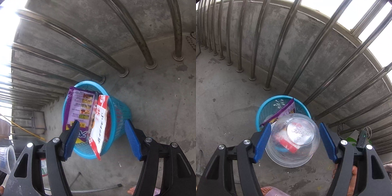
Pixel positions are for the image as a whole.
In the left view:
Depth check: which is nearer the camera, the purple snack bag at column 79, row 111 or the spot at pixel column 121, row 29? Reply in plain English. Measured from the camera, the closer of the purple snack bag at column 79, row 111 and the spot at pixel column 121, row 29 is the purple snack bag at column 79, row 111.
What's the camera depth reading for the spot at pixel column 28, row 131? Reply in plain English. From the lens, the spot at pixel column 28, row 131 is about 109.0 centimeters away.
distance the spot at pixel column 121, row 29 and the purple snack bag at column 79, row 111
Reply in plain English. A straight line from the spot at pixel column 121, row 29 to the purple snack bag at column 79, row 111 would be 42.4 centimeters long.
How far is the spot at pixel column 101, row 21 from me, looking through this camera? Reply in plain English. The depth at the spot at pixel column 101, row 21 is 31.4 centimeters.
